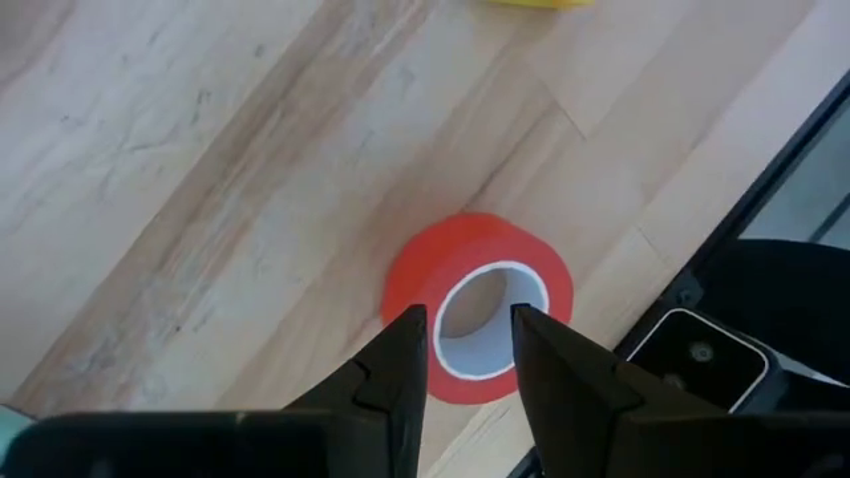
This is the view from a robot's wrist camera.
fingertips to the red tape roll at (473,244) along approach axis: 2.7 centimetres
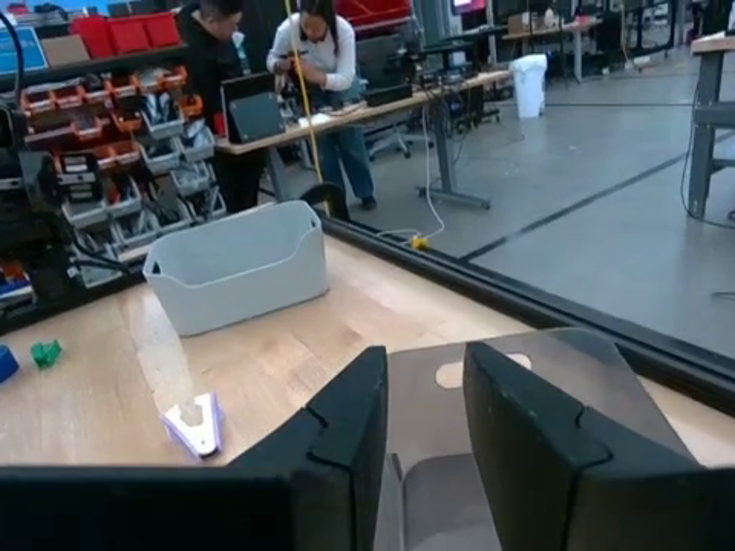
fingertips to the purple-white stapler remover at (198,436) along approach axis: 20.7 centimetres
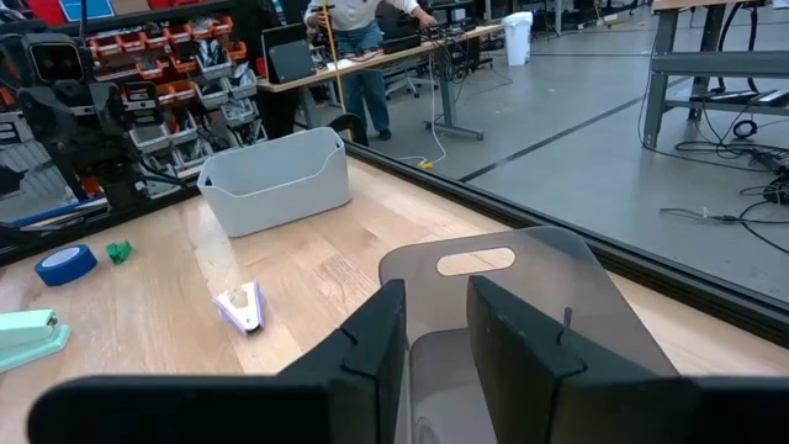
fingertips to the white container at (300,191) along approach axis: 40.9 centimetres
